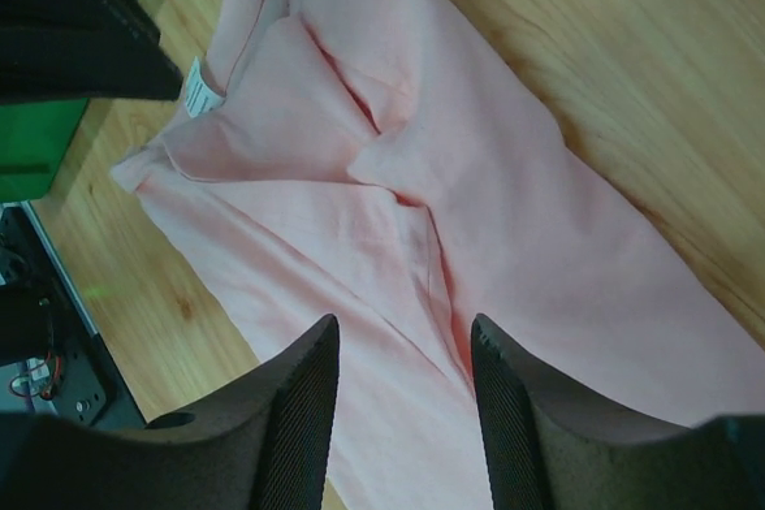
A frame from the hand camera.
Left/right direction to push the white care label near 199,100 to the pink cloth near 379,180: right.
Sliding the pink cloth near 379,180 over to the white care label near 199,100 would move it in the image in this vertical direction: up.
